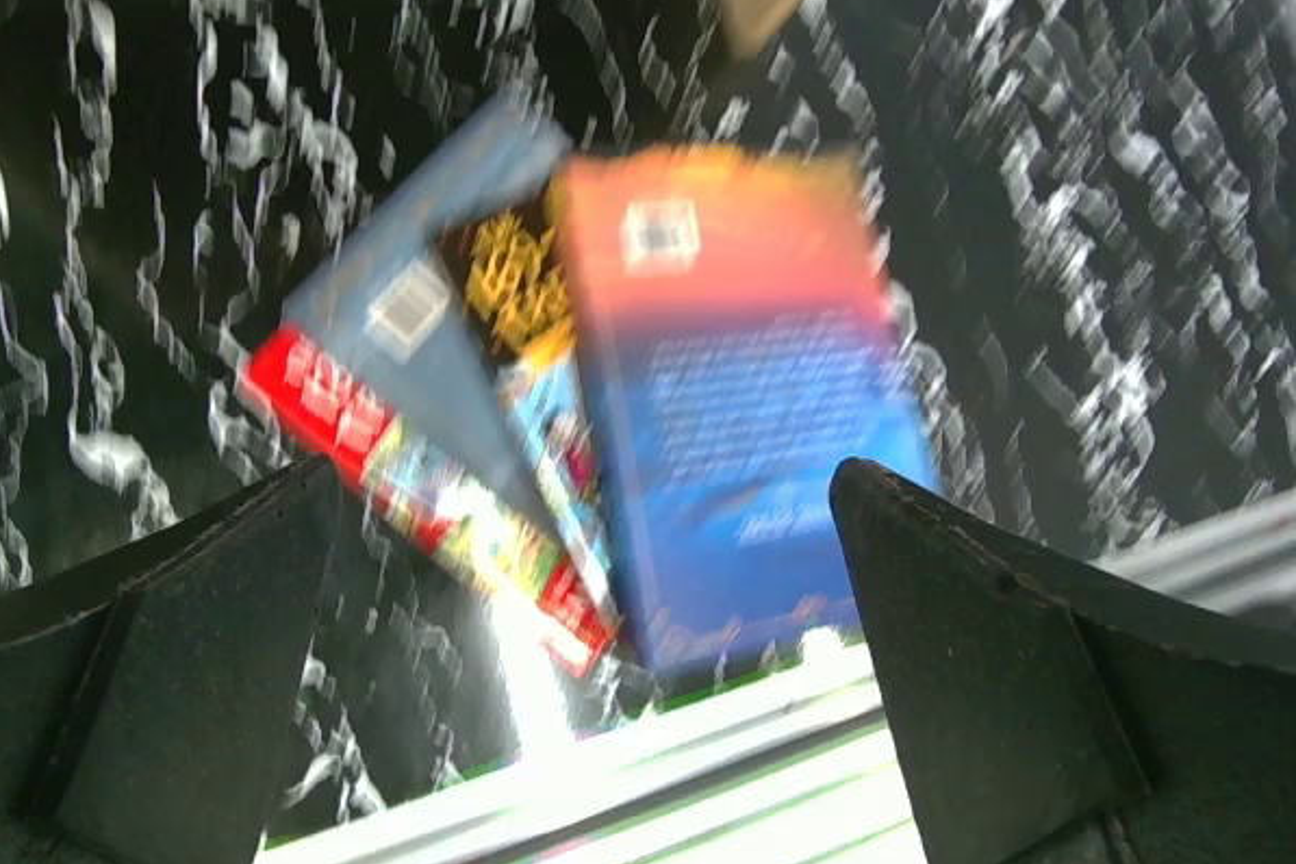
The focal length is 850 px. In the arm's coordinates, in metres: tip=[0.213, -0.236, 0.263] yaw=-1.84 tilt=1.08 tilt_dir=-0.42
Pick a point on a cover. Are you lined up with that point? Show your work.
Cover: pixel (739, 365)
Where the gripper would land, going straight down: (451, 513)
Error right in the picture ≈ 0.110 m
Error up in the picture ≈ 0.061 m
Picture right, in the arm's axes = (cos(yaw), sin(yaw)) = (cos(-1.84), sin(-1.84)) = (-0.266, -0.964)
Picture up, in the arm's axes = (-sin(yaw), cos(yaw)) = (0.964, -0.266)
Move = error right · picture right + error up · picture up = 0.110 · (-0.266, -0.964) + 0.061 · (0.964, -0.266) = (0.030, -0.122) m
New position = tip + move = (0.213, -0.236) + (0.030, -0.122) = (0.243, -0.358) m
Distance to move = √(0.030² + (-0.122)²) = 0.126 m
Lined up (within 0.02 m)? 0.126 ≥ 0.02, so no
